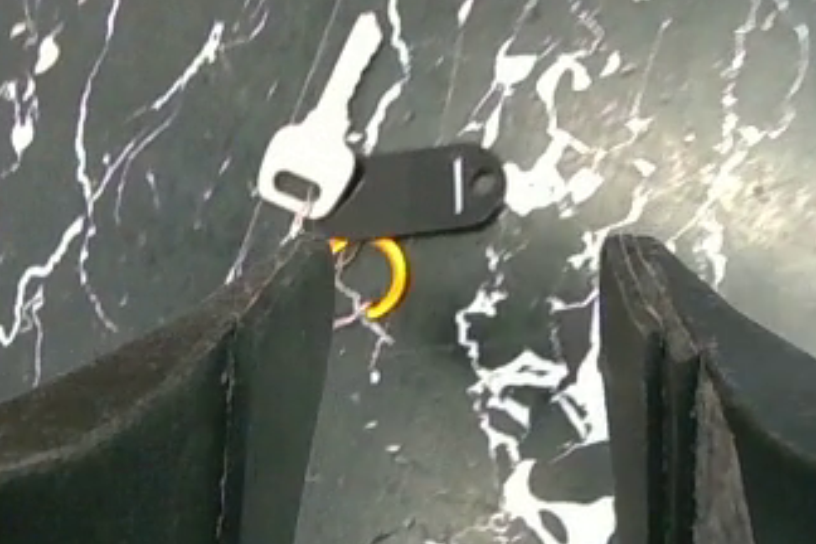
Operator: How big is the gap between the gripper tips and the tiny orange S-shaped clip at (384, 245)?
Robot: 0.101 meters
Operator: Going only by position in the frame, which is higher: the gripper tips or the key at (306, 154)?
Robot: the key at (306, 154)
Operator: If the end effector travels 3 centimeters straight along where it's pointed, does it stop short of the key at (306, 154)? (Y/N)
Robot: Y
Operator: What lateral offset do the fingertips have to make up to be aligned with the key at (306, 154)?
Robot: 0.044 meters to the left
